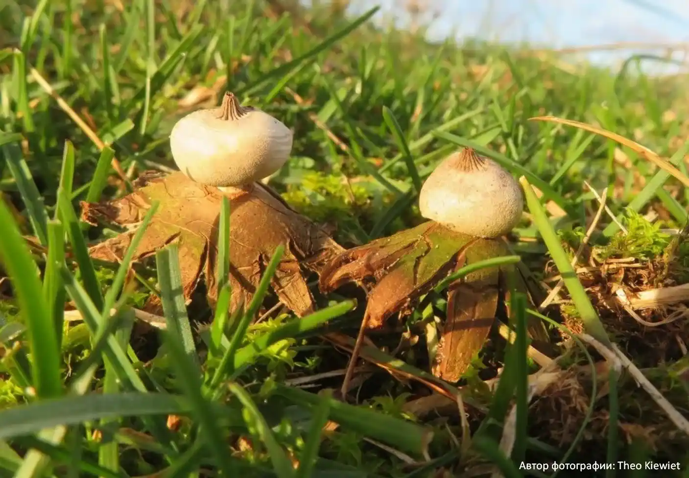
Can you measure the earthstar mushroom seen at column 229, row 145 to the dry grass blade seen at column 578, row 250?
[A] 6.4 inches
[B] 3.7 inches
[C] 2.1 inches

C

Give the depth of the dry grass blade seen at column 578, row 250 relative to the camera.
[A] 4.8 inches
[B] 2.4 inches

A

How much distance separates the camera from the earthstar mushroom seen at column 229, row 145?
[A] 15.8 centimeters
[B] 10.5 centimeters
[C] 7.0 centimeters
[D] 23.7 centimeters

B

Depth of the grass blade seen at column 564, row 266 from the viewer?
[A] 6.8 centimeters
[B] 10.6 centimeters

B

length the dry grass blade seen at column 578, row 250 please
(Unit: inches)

0.7 inches.

